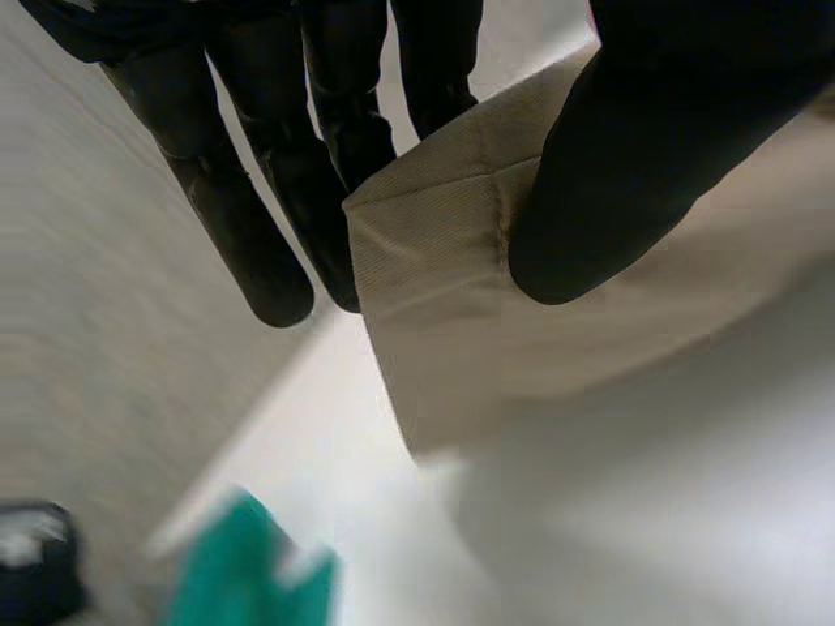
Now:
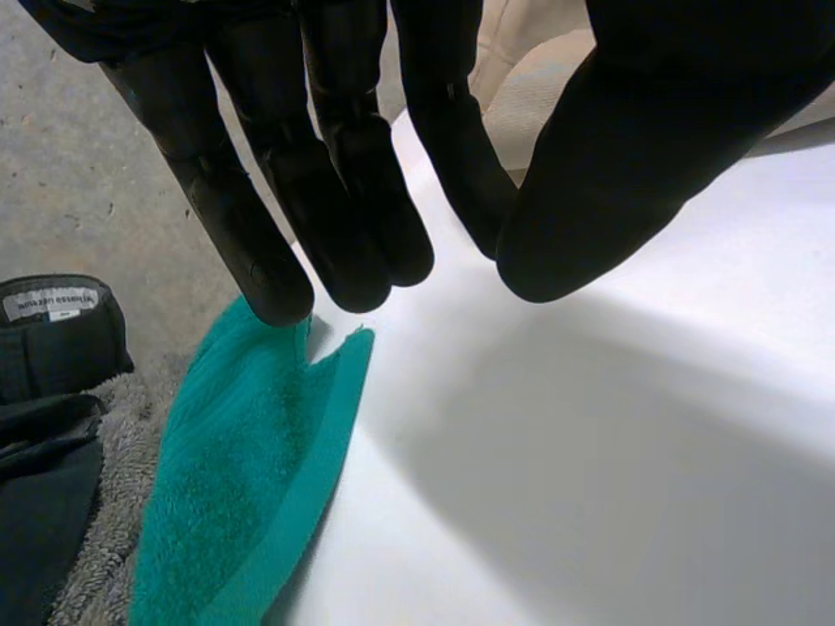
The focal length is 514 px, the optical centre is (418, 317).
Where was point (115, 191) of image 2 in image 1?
[68, 394]
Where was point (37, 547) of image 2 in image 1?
out of view
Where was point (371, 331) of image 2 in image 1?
[332, 551]
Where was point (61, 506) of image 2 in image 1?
out of view
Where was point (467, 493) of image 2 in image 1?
out of view
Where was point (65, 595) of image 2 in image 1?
out of view
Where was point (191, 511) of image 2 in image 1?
out of view
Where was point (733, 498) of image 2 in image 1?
out of view
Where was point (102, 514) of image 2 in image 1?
out of view
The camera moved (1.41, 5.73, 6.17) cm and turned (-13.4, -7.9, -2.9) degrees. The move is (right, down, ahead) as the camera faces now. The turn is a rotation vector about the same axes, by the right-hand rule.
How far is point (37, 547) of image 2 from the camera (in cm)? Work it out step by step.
Match in image 1: out of view, so can't triangulate
Depth by eye ≈ 18.9 cm
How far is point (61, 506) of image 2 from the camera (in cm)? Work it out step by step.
Match in image 1: out of view, so can't triangulate
Depth by eye ≈ 20.3 cm
